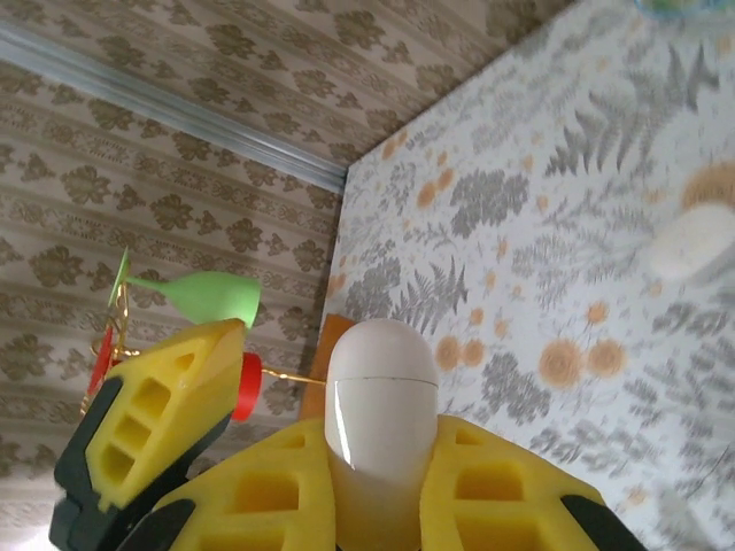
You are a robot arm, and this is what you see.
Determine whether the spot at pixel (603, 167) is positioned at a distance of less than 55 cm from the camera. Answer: Yep.
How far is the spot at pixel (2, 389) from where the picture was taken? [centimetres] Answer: 63.9
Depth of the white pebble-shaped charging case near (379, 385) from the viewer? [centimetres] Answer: 7.7
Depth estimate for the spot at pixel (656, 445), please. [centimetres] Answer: 30.6
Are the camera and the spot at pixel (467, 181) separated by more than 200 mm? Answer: Yep.
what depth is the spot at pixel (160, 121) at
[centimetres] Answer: 80.8
